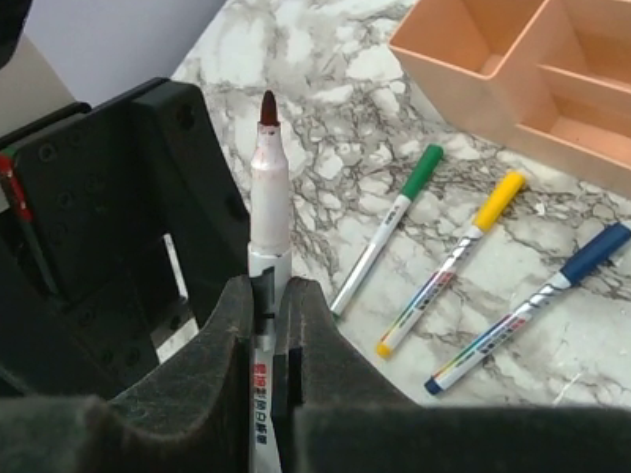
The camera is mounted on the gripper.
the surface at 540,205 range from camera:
0.376 metres
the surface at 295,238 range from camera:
0.478 metres
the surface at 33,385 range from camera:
0.146 metres
